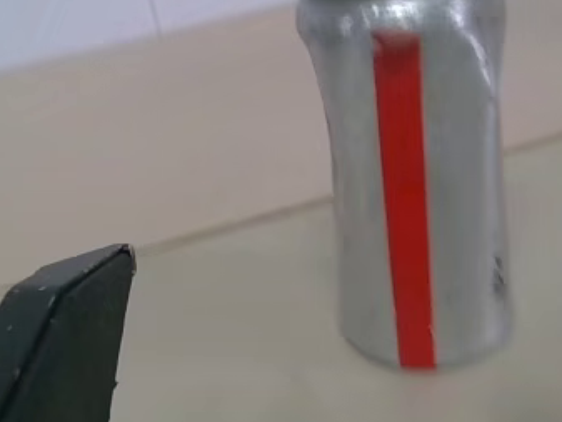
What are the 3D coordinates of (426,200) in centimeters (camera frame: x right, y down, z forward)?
(3.6, -0.3, 16.2)

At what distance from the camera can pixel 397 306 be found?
0.586 ft

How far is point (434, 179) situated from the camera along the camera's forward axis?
16.0 centimetres

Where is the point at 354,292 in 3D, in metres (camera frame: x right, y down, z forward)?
(0.021, 0.023, 0.187)

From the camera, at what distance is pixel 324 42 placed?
15.1cm

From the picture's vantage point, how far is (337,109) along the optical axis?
0.16 meters

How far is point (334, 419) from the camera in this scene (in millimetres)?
178

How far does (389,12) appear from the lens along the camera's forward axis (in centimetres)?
14.2

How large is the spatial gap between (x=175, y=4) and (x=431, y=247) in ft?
1.73

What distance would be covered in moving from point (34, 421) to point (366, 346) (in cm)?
13.9

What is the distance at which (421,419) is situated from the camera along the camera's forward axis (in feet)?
0.56

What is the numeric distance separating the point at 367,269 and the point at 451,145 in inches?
1.62

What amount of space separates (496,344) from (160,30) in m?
0.53

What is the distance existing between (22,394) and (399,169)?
0.11m

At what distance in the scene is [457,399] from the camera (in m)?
0.18

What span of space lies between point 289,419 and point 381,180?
71mm

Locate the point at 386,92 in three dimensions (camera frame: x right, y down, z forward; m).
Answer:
(0.024, -0.027, 0.150)

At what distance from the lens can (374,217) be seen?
0.17 metres
